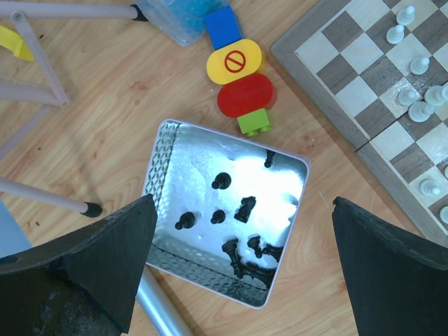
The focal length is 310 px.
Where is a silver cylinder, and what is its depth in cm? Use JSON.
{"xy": [168, 323], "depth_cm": 38.2}
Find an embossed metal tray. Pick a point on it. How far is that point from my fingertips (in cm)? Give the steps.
Where the fingertips would meet: at (243, 203), depth ≈ 14.9 cm
Embossed metal tray: at (197, 152), depth ≈ 38.4 cm
Forward = object depth − fingertip depth = 38.4 − 14.9 = 23.5 cm
Right of the fingertips ≈ -5.9 cm
Down from the fingertips ≈ -3.5 cm
Total distance = √(forward² + right² + down²) = √(23.5² + (-5.9)² + (-3.5)²) = 24.5 cm
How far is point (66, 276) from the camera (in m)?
0.075
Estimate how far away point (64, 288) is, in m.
0.074
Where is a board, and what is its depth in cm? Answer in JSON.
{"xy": [335, 52], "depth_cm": 31.6}
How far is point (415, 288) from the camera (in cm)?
7.9
